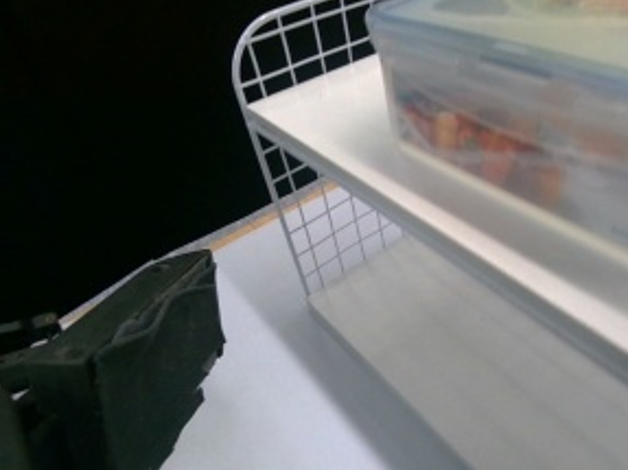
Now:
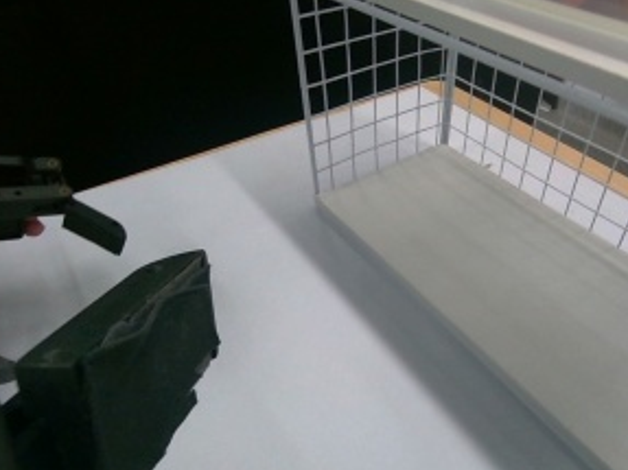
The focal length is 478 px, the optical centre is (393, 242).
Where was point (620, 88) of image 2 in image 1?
[531, 299]
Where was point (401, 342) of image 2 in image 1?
[395, 454]
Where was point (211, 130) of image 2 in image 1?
[219, 189]
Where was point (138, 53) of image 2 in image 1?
[142, 129]
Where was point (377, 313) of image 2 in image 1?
[371, 424]
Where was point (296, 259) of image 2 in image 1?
[292, 368]
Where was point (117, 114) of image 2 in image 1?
[128, 189]
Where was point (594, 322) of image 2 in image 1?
[580, 420]
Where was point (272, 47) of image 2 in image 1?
hidden
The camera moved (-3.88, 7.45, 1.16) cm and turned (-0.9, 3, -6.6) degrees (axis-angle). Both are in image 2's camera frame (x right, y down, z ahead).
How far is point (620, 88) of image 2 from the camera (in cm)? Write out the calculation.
In image 1: (531, 299)
Lens distortion: small
Without the rotation = (531, 299) rotated by (0.9, -3, 6.6) degrees = (497, 305)
Parallax in y = 305 - 88 = 217 px
Pixels from centre = 305 - 242 = 63 px
Depth = (focal length × move down - pixels from centre × move ahead) / parallax = (478 × 7.45 - 63 × 1.16) / 217 = (3561.1 - 73.08) / 217 = 3488.02 / 217 = 16.1 cm
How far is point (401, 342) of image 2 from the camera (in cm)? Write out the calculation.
In image 1: (395, 454)
Lens distortion: small
Without the rotation = (395, 454) rotated by (0.9, -3, 6.6) degrees = (346, 443)
Parallax in y = 443 - 342 = 101 px
Pixels from centre = 443 - 242 = 201 px
Depth = (focal length × move down - pixels from centre × move ahead) / parallax = (478 × 7.45 - 201 × 1.16) / 101 = (3561.1 - 233.16) / 101 = 3327.94 / 101 = 32.9 cm
